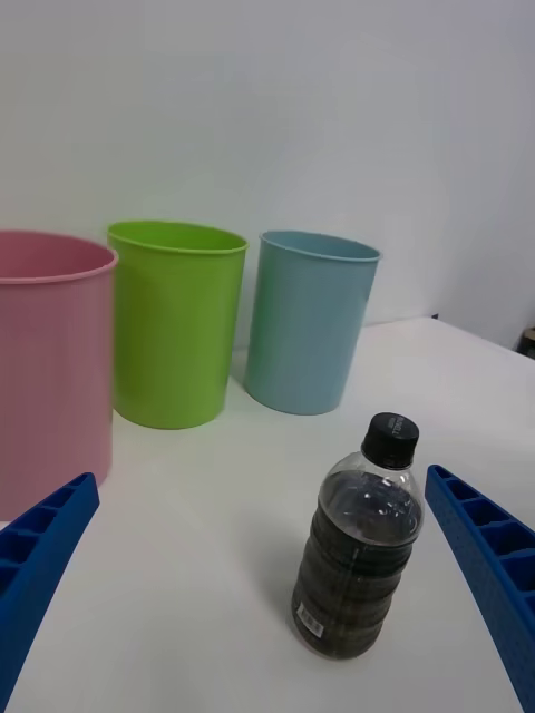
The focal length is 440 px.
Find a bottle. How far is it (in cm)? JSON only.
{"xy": [358, 541], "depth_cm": 26.8}
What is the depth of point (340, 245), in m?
0.64
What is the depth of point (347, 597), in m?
0.29
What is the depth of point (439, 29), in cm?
69.1
